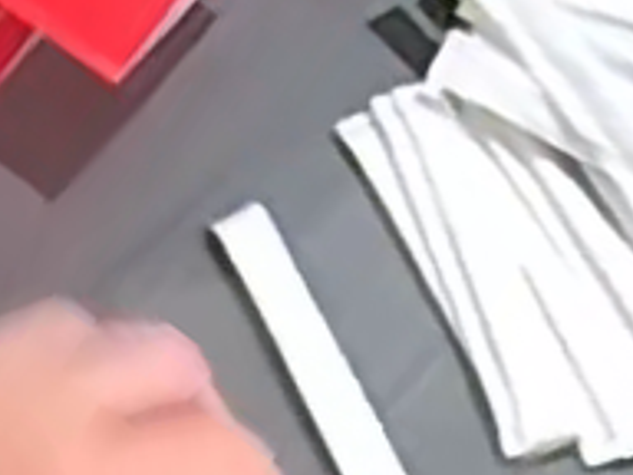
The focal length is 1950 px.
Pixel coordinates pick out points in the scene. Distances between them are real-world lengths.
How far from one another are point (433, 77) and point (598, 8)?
0.041 meters

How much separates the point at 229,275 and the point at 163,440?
0.367 ft

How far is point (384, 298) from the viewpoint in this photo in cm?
43.8

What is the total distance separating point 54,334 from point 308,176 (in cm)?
11.5

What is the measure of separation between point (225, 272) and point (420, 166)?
52 mm

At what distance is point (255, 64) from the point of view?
0.465 metres

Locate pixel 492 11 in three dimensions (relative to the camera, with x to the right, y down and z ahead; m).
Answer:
(0.041, -0.053, 0.457)

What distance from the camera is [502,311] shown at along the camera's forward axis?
1.436 ft

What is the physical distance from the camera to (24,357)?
1.106ft

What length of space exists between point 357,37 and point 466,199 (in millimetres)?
51

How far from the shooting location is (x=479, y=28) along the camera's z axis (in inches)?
18.03

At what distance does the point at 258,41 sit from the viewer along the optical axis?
1.537 ft

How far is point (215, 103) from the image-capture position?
0.459 m

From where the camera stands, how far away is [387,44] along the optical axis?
47.2 cm

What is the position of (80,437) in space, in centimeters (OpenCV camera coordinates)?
(-3.9, 3.3, 31.8)

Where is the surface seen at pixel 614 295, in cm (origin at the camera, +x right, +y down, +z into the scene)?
(6.7, 1.3, 43.9)

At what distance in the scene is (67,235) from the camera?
1.449ft

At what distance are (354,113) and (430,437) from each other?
8.1 centimetres
